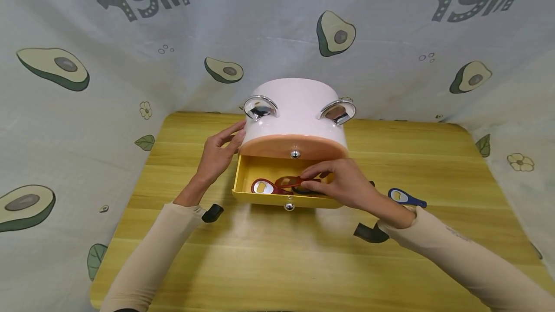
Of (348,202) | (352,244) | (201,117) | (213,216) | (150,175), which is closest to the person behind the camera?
(348,202)

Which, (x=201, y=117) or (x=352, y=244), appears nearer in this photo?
(x=352, y=244)

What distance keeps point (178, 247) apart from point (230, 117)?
1.528 feet

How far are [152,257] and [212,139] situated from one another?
0.242 metres

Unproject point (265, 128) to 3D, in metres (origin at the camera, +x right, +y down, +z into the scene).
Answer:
(-0.006, -0.057, 0.381)

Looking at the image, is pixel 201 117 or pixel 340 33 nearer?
pixel 340 33

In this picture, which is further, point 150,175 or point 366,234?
point 150,175

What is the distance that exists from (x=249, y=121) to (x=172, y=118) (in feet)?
1.278

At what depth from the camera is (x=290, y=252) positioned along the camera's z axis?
46.7cm

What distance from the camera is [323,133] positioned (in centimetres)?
37.8

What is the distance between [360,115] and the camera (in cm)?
65.4

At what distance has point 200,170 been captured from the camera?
37.8 centimetres

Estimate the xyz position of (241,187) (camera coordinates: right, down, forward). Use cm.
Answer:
(-6.2, 8.0, 45.5)

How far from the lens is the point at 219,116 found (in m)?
0.685

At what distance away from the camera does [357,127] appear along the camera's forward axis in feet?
2.177

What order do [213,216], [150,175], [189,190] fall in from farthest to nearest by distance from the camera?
[150,175], [213,216], [189,190]

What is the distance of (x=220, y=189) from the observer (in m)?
0.552

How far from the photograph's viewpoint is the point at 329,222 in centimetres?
51.8

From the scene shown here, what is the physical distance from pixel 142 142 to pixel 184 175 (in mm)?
165

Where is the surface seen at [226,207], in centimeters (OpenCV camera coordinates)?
(-11.3, 15.1, 53.1)

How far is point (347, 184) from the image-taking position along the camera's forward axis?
32.0 cm

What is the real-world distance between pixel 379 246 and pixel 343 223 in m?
0.093

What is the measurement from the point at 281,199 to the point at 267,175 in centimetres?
8.4
